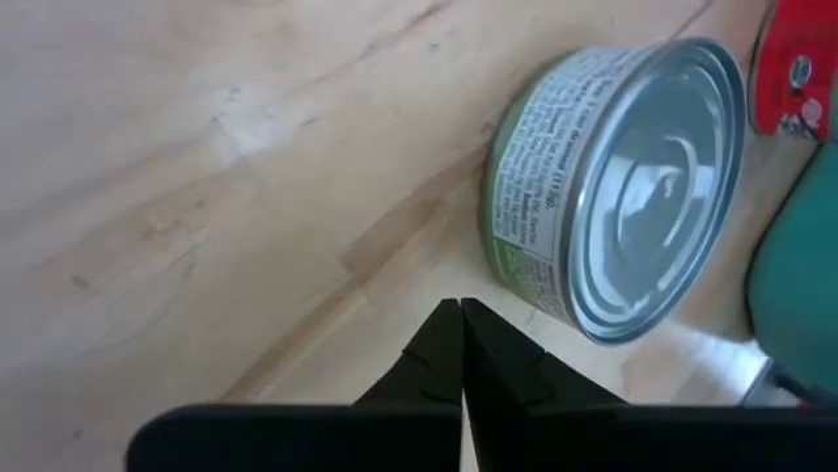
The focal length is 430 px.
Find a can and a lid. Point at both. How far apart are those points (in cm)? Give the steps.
Can: at (616, 161), depth ≈ 9.6 cm
Lid: at (661, 156), depth ≈ 11.0 cm
Difference in the image plane ≈ 1.9 cm
Depth difference = 11.0 − 9.6 = 1.4 cm
Straight-line distance = √(difference in the image plane² + depth difference²) = √(1.9² + 1.4²) = 2.4 cm
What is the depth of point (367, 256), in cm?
10.6
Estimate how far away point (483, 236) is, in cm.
12.3
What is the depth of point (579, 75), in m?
0.10
